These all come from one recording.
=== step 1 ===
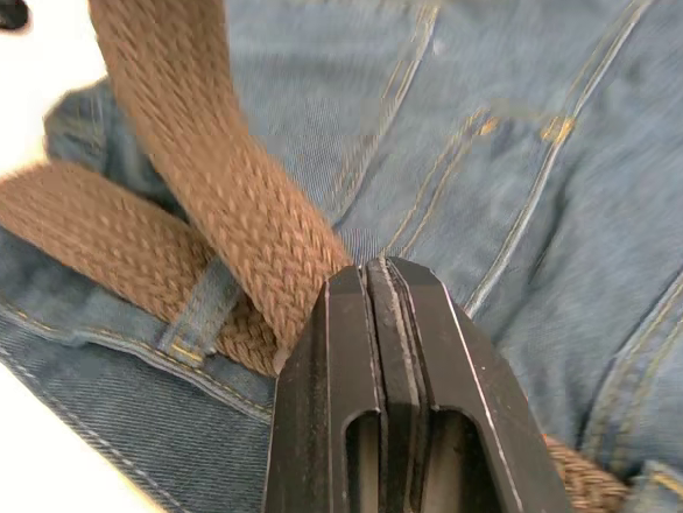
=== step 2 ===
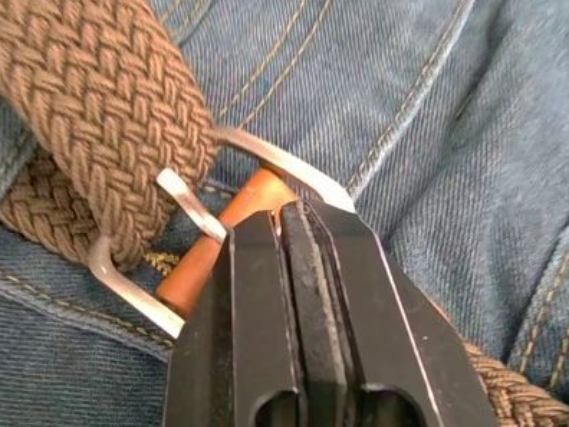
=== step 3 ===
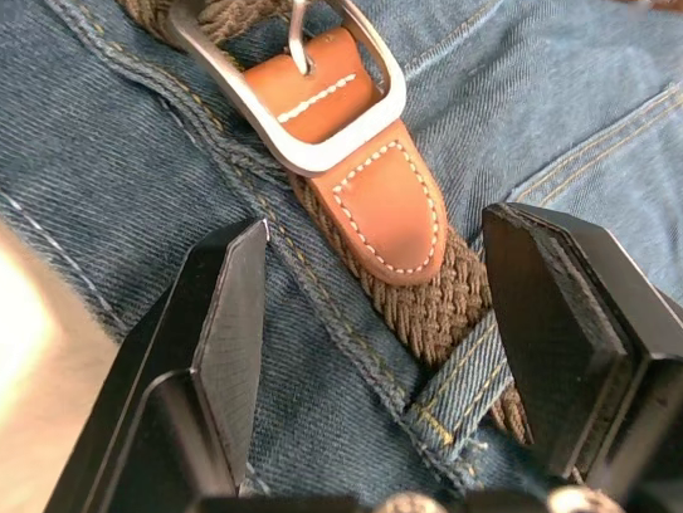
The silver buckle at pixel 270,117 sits 3.7 in from the camera.
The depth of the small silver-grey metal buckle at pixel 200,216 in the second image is 4.2 in.
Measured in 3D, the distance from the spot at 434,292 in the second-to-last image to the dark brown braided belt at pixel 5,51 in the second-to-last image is 3.9 in.
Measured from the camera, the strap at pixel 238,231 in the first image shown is 4.2 in away.
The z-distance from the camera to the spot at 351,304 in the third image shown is 4.3 in.
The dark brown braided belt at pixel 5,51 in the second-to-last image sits 3.7 in from the camera.
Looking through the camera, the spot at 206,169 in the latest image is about 4.2 in away.
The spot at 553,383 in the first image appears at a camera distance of 5.6 in.
